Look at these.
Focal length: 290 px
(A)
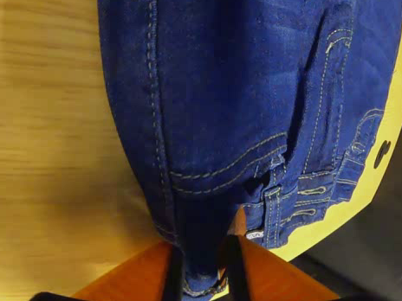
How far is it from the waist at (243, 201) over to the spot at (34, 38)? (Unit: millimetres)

129 millimeters

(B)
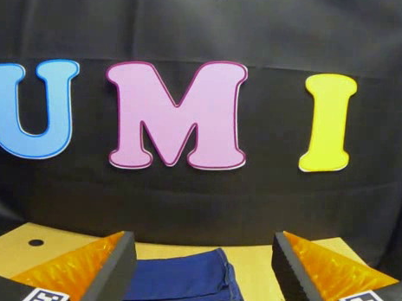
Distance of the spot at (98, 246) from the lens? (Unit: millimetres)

124 millimeters

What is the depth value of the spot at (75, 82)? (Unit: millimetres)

659 millimeters

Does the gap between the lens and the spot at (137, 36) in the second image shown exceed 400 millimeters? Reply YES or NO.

YES

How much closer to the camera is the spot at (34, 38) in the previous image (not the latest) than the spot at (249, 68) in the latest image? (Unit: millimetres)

590 millimeters

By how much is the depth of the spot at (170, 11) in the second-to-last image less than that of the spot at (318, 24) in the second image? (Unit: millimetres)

573 millimeters

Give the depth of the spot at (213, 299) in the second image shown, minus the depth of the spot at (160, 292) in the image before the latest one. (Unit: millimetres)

454 millimeters

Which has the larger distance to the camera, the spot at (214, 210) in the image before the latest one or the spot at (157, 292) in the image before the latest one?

the spot at (214, 210) in the image before the latest one

